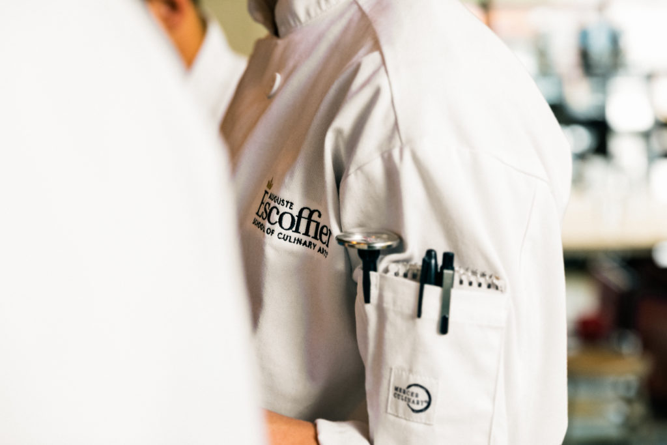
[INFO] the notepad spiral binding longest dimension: 3 inches.
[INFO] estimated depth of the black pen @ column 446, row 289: 23 inches.
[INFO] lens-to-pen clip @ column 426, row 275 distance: 23 inches.
